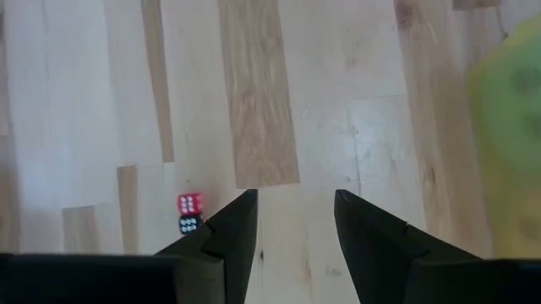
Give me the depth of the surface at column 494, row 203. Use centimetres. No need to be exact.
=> 20 cm
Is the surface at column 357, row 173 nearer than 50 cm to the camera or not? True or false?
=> true
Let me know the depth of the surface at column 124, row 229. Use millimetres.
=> 202 mm
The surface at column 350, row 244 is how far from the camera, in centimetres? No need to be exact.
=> 9 cm
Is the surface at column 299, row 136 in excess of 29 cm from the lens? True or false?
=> false
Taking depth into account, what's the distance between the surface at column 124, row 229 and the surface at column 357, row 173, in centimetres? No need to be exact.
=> 18 cm
